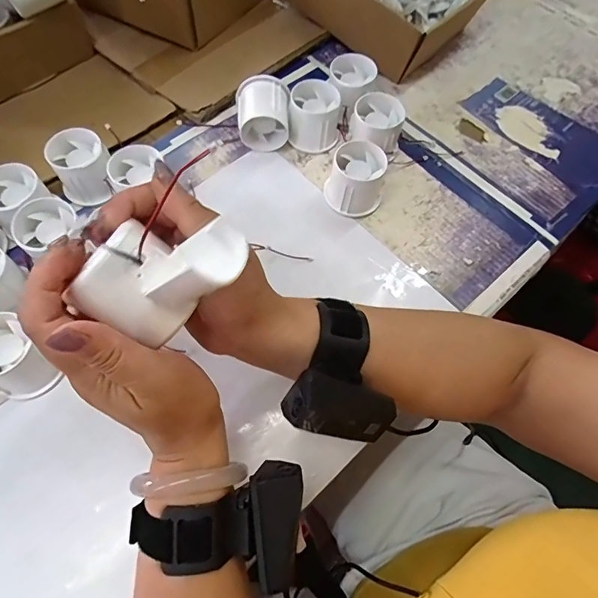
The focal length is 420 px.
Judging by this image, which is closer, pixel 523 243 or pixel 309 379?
pixel 309 379

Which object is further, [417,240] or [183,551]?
[417,240]

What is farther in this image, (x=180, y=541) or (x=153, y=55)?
(x=153, y=55)

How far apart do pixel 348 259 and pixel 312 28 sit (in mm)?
325

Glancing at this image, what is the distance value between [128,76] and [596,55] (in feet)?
1.982

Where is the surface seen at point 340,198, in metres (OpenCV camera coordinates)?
(0.041, -0.098, 0.408)

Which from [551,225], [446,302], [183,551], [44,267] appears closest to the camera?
[44,267]

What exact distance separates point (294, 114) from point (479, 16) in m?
0.363

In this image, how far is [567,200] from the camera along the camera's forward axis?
0.445 metres

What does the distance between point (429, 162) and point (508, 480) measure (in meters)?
0.352

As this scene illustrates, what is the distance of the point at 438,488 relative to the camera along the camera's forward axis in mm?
426

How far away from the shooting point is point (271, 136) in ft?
1.468

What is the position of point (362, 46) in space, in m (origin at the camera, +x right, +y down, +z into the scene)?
(0.077, -0.306, 0.505)

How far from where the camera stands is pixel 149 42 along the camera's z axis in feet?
1.706

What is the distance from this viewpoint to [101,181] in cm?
39.6

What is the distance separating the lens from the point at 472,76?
53.3 cm

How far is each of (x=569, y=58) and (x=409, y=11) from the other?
23.1 cm

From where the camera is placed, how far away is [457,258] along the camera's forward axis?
408 mm

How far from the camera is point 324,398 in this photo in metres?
0.245

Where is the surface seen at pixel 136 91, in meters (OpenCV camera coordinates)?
(-0.191, -0.244, 0.490)

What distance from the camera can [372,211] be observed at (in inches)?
16.68

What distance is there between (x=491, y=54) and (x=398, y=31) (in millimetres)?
178

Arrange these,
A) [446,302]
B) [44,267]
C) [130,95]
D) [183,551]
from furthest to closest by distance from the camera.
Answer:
[130,95] → [446,302] → [183,551] → [44,267]
